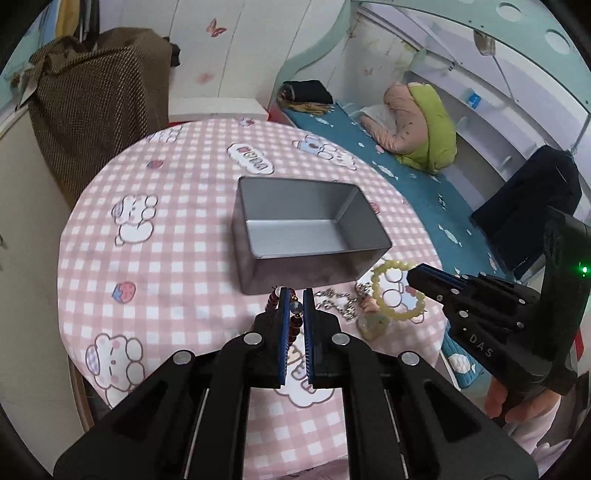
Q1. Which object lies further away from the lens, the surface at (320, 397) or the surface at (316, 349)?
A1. the surface at (320, 397)

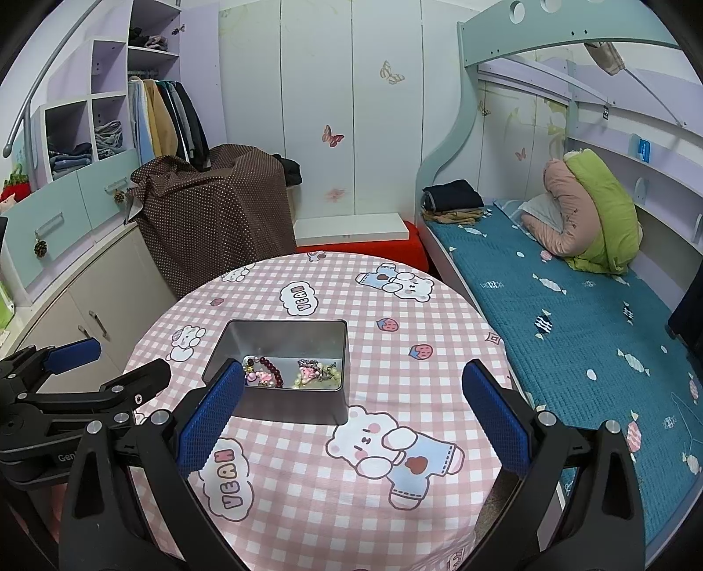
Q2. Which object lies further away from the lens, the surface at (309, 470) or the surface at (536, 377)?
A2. the surface at (536, 377)

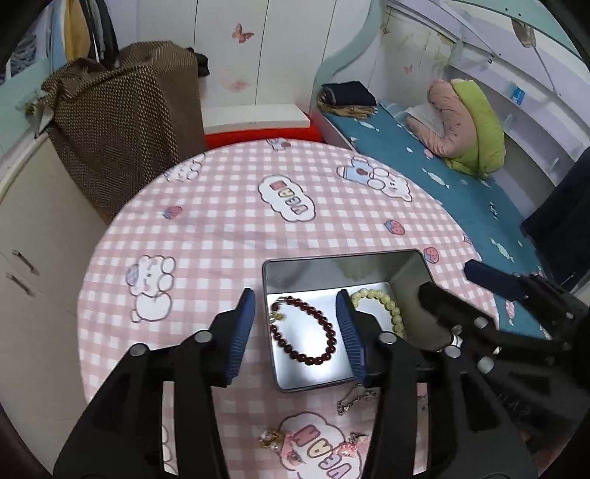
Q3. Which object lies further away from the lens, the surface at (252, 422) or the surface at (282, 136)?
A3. the surface at (282, 136)

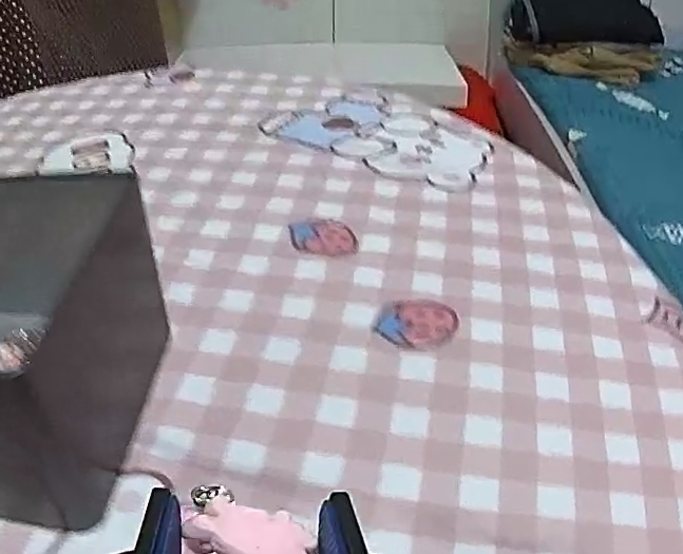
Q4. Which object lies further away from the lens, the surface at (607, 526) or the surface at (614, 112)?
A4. the surface at (614, 112)

